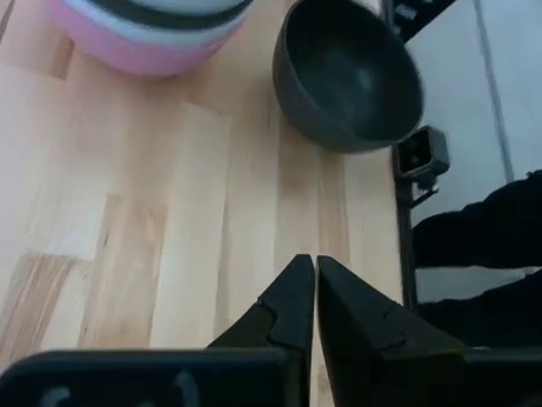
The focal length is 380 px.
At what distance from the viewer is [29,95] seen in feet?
0.881

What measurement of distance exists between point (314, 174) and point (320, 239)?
0.206ft

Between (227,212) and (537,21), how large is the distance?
129.15 inches

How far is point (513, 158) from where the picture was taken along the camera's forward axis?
1969 mm

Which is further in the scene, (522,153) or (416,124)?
(522,153)

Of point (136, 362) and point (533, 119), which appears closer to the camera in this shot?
point (136, 362)

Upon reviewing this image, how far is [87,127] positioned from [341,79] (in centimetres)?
24.0

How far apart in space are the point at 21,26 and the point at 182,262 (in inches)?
8.22

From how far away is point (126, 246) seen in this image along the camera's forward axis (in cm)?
26.9

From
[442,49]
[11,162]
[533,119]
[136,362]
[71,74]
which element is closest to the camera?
[136,362]

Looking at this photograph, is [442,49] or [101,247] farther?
[442,49]

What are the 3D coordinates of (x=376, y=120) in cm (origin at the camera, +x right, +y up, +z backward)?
(10.2, 8.0, -36.7)

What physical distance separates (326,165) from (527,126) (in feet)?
7.525

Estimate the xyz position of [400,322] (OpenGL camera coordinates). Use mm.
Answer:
(22, -21, -65)

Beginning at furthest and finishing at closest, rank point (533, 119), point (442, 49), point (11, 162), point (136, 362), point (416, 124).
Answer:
point (533, 119)
point (442, 49)
point (416, 124)
point (11, 162)
point (136, 362)

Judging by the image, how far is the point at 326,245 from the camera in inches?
13.61

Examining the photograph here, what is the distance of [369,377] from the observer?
6.1 centimetres

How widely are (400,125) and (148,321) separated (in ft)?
0.875

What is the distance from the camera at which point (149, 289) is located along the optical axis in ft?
0.877

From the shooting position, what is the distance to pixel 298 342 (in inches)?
2.34

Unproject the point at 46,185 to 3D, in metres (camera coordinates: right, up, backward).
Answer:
(-0.150, 0.012, -0.257)

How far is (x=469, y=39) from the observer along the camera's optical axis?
2.120 m

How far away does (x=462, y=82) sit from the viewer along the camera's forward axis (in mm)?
1950
